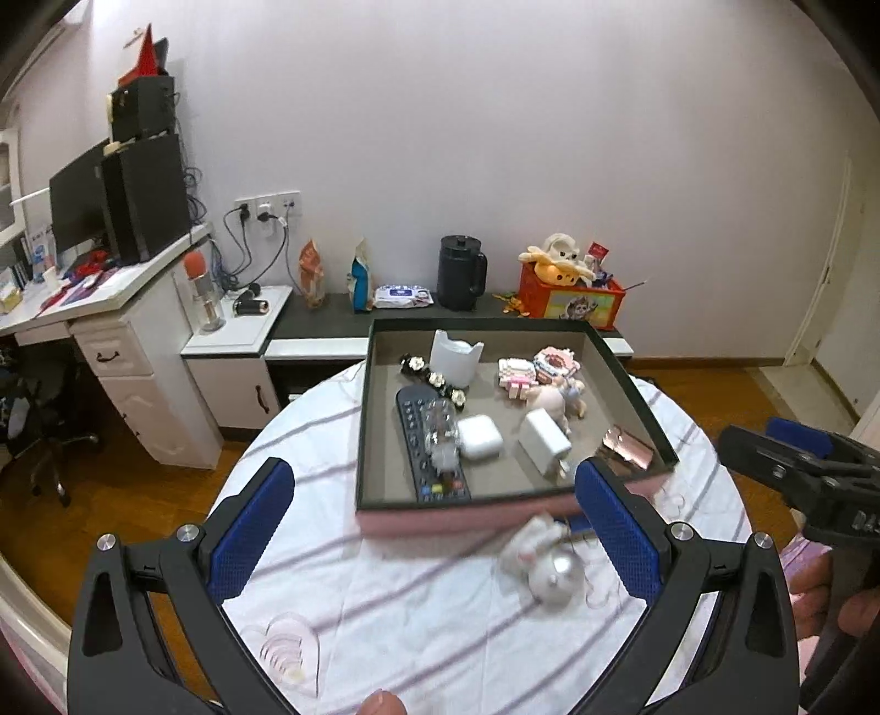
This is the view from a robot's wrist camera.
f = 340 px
Comparing the doll with the round table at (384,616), the object at greater depth is the doll.
Measured from the camera, the farther of the shiny pink case at (629,449) and the black kettle is the black kettle.
From where the picture was taken, the shallow box at (440,517) is about 22.8 cm away.
The segment joining the white cup at (453,358) and the silver ball ornament at (550,572) has a length of 23.1 cm.
The estimated depth of the white charger from the camera is 28.5 cm.
